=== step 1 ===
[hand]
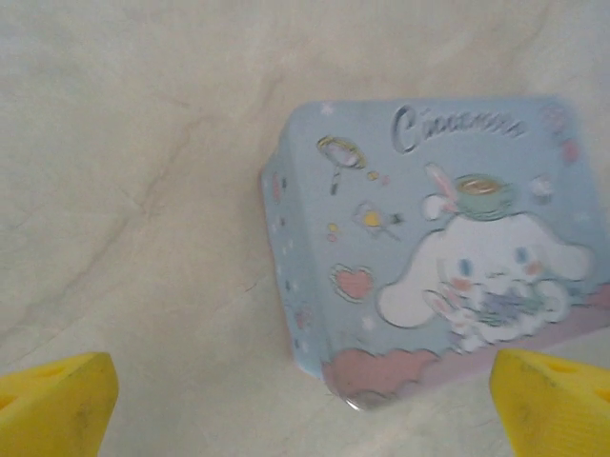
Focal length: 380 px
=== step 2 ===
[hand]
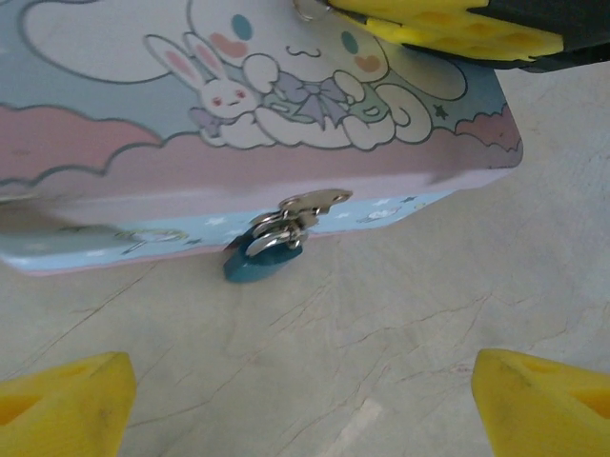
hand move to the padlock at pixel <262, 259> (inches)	0.5 left, 0.2 up, 1.7 forward
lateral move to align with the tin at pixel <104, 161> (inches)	1.5 left
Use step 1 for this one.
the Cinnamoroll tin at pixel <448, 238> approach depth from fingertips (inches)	3.2
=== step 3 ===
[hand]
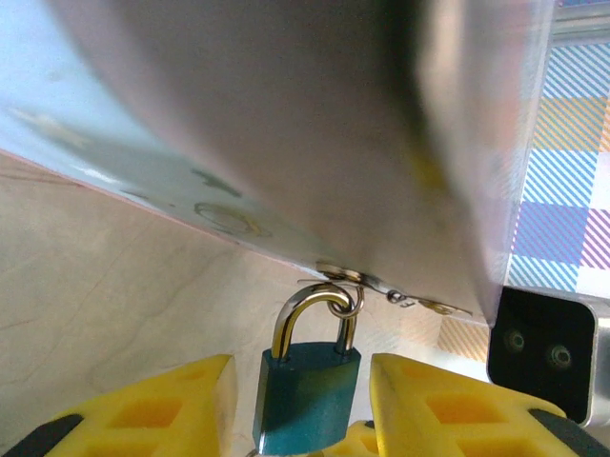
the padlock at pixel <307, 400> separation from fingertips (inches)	0.3
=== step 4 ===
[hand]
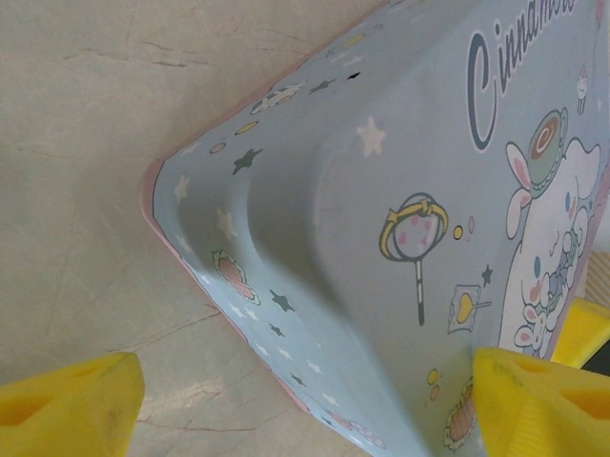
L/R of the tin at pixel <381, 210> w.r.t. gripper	right
